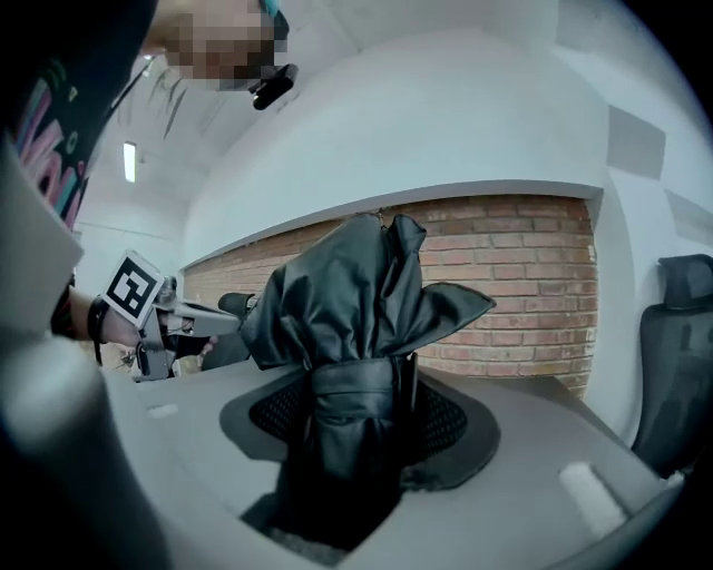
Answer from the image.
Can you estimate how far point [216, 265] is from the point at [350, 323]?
219.0 centimetres
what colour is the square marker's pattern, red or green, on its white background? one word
Black
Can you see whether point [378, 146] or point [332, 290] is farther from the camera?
point [378, 146]
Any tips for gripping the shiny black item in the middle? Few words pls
Grip the gathered folds gently
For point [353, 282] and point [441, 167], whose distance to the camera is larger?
point [441, 167]
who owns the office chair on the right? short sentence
Can't tell who owns the chair from a photo.
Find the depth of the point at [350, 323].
8.7 centimetres
